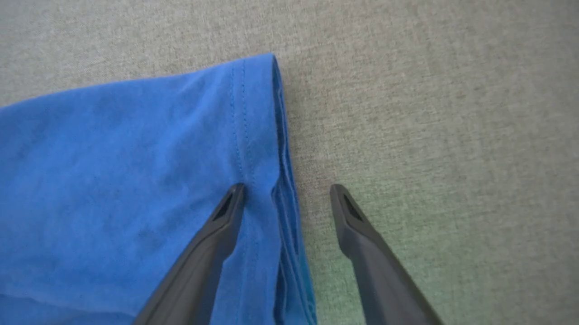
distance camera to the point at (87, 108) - 11.3 centimetres
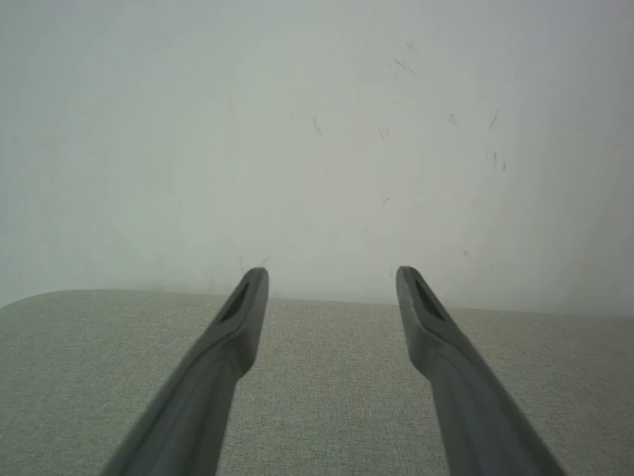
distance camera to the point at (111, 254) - 59.3 centimetres
